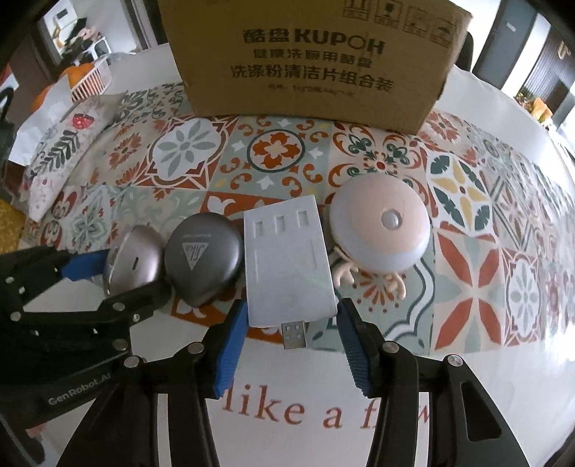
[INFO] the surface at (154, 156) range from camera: 0.19m
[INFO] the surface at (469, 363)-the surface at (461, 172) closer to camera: the surface at (469, 363)
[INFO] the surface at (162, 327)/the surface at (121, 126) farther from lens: the surface at (121, 126)
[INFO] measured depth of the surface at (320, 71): 0.15m
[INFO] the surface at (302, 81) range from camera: 0.16m
